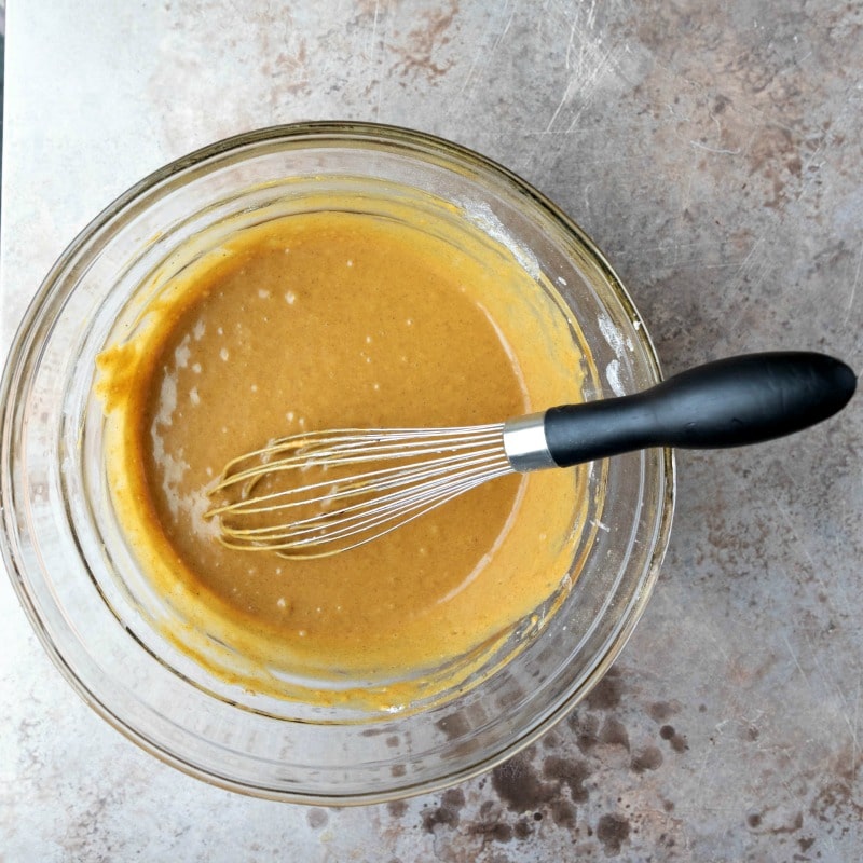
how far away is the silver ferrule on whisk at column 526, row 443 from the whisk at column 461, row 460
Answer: 2.9 inches.
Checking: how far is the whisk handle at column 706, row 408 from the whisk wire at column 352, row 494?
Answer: 7.0 inches.
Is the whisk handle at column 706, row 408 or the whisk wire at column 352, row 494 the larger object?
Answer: The whisk wire.
